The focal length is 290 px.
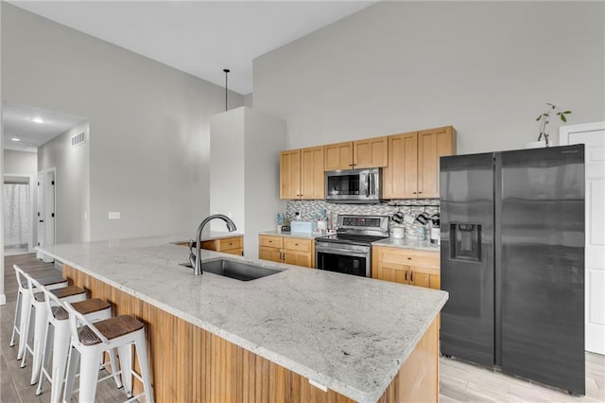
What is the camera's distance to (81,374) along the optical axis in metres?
1.51

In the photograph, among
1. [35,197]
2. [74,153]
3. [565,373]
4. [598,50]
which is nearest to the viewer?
[565,373]

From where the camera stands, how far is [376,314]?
1.20 metres

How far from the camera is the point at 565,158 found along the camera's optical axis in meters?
2.12

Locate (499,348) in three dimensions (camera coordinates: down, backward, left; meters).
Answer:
(1.18, -2.35, -1.58)

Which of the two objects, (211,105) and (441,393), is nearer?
(441,393)

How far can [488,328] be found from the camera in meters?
2.40

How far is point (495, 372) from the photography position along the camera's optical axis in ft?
7.83

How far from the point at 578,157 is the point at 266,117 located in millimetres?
3665

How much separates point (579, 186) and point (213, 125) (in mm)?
4429

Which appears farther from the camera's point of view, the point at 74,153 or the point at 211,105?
the point at 211,105

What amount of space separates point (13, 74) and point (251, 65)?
3434mm

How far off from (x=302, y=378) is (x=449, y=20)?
3963 mm

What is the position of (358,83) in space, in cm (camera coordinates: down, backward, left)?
(-165, -411, -79)

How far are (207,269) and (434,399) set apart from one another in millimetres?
1632

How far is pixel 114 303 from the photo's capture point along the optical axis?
80.6 inches

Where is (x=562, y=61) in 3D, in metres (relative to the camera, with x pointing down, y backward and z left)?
(-1.31, -2.75, -2.45)

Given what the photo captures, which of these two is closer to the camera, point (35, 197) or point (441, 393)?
point (441, 393)

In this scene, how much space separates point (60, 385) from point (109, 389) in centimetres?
46

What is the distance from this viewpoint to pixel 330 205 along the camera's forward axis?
4.30 m

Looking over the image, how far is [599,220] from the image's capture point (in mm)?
2674

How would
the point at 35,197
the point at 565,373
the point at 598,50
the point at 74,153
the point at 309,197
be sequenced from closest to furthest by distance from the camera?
the point at 565,373 < the point at 598,50 < the point at 309,197 < the point at 74,153 < the point at 35,197

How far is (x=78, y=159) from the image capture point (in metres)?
5.03
